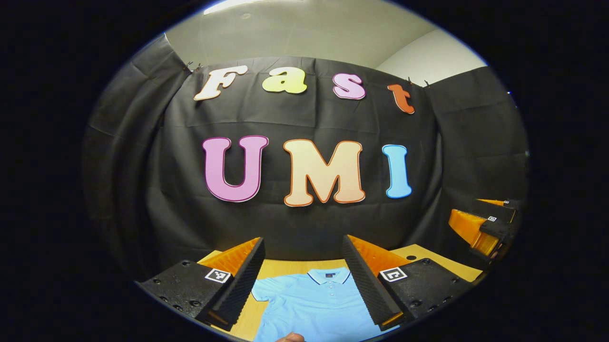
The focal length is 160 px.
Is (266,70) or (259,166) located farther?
(266,70)

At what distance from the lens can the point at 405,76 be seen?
0.76 metres

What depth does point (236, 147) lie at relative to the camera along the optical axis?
0.59 m

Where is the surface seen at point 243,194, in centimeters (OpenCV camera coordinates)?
(-24.2, 9.5, 56.6)

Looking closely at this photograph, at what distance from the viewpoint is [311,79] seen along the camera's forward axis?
0.69 meters

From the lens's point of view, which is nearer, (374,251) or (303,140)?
(374,251)

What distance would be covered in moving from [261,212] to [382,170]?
54.7 cm

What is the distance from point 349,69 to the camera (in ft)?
2.41

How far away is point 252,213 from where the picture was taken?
22.44 inches

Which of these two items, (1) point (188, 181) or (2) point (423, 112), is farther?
(2) point (423, 112)

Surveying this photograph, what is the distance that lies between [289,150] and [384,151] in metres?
0.42

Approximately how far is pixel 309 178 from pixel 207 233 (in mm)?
568

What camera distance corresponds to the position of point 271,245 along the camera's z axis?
57.0 centimetres

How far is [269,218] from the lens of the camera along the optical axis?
572mm

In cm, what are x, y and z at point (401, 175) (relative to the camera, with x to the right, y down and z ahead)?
(44.6, 1.3, 59.8)

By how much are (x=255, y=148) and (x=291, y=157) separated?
150mm

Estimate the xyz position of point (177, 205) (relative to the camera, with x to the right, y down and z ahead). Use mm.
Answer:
(-633, 184, 545)

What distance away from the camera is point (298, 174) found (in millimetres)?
589

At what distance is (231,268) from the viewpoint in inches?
2.98

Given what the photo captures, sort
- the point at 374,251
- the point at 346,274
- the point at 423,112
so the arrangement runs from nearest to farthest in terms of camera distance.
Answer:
1. the point at 374,251
2. the point at 346,274
3. the point at 423,112

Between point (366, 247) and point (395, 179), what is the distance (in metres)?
0.60

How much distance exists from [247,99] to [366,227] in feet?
2.93

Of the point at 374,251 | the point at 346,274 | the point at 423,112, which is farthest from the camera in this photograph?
the point at 423,112
